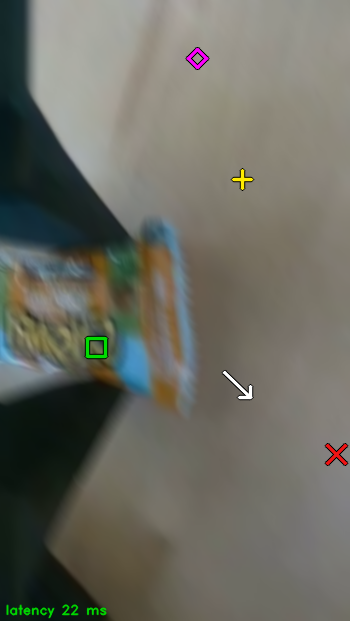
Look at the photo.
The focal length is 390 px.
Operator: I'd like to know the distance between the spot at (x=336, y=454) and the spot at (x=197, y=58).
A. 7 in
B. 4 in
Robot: B. 4 in
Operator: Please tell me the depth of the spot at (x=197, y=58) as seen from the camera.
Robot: 4 in
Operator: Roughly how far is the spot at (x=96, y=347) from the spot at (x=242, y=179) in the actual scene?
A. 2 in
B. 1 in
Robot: A. 2 in
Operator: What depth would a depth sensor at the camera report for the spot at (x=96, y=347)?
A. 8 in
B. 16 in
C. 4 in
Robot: C. 4 in
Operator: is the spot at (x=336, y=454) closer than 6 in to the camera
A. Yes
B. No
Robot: A. Yes
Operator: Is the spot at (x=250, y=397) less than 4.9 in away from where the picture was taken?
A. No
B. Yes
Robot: B. Yes
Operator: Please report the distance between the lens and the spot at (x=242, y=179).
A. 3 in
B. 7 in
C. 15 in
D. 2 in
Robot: A. 3 in
